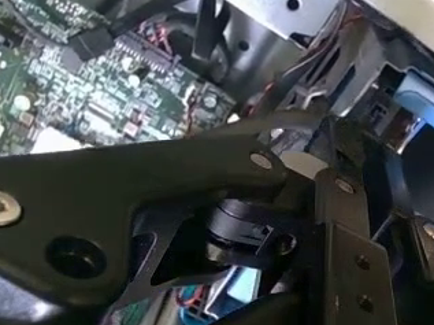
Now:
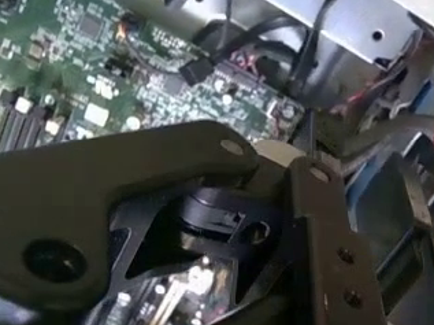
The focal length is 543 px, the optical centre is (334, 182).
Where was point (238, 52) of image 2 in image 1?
[148, 24]
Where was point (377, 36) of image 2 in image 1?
[292, 4]
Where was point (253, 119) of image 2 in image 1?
[169, 107]
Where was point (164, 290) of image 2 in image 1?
hidden
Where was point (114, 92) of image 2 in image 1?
[0, 64]
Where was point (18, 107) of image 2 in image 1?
out of view
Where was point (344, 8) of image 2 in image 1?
out of view
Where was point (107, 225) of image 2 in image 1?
on the gripper
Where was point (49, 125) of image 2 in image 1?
out of view
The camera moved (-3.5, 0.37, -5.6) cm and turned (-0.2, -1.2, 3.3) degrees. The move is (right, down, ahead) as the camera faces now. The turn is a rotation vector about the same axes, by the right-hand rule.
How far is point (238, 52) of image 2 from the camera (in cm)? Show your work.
Same point in image 1: (148, 24)
Lens distortion: small
Without the rotation = (148, 24) rotated by (0.2, 1.2, -3.3) degrees = (152, 34)
Shift in x = 152 − 238 = -86 px
Pixels from centre = 152 − 334 = -182 px
Depth = (focal length × move right − pixels from centre × move ahead) ÷ shift = (543 × (-3.5) − (-182) × (-5.6)) ÷ (-86) = (-1900.5 − 1019.2) ÷ (-86) = -2919.7 ÷ (-86) = 33.9 cm
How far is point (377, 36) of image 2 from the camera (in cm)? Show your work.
Same point in image 1: (292, 4)
Lens distortion: small
Without the rotation = (292, 4) rotated by (0.2, 1.2, -3.3) degrees = (293, 5)
Shift in x = 293 − 377 = -84 px
Pixels from centre = 293 − 334 = -41 px
Depth = (focal length × move right − pixels from centre × move ahead) ÷ shift = (543 × (-3.5) − (-41) × (-5.6)) ÷ (-84) = (-1900.5 − 229.6) ÷ (-84) = -2130.1 ÷ (-84) = 25.4 cm
